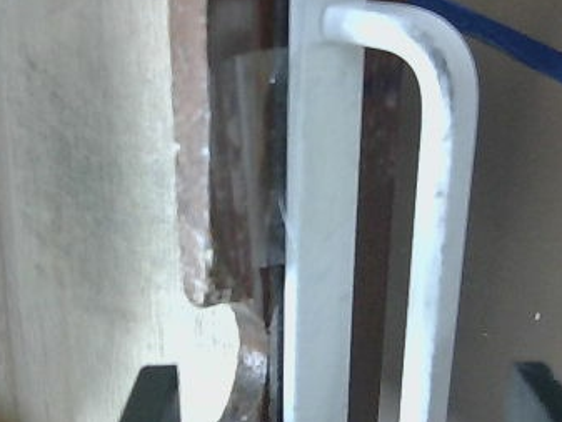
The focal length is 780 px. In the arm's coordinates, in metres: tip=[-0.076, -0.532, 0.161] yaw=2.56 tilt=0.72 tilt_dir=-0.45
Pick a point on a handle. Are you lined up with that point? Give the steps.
Handle: at (431, 241)
Spot straight below the gripper: (400, 353)
Error right in the image: about 0.007 m
Error up in the image: about 0.029 m
Image right, in the arm's axes = (cos(yaw), sin(yaw)) = (cos(2.56), sin(2.56)) = (-0.836, 0.549)
Image up, in the arm's axes = (-sin(yaw), cos(yaw)) = (-0.549, -0.836)
Move = error right * image right + error up * image up = 0.007 * (-0.836, 0.549) + 0.029 * (-0.549, -0.836) = (-0.022, -0.020) m
New position = tip + move = (-0.076, -0.532) + (-0.022, -0.020) = (-0.098, -0.552) m
Distance to move = sqrt((-0.022)^2 + (-0.020)^2) = 0.030 m
Lined up (within 0.02 m)? 0.030 >= 0.02, so no
